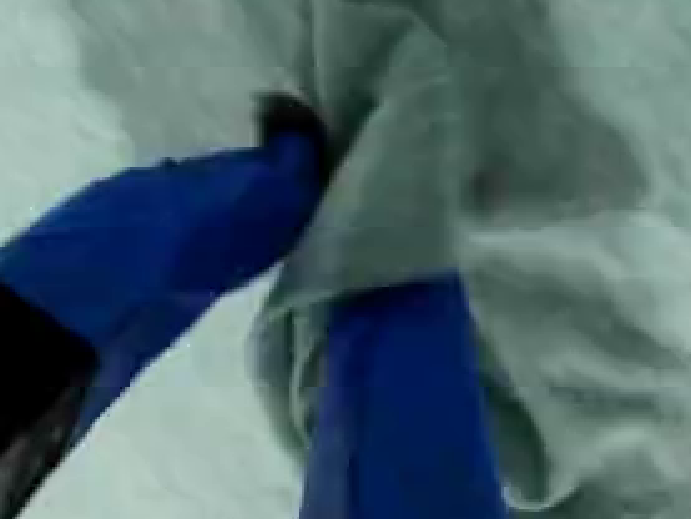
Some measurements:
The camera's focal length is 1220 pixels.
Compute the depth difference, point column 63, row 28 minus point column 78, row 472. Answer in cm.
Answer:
-5.0
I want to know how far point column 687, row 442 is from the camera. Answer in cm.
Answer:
18.4
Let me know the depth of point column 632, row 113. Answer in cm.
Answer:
17.0
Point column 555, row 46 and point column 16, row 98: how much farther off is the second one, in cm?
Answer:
7.0
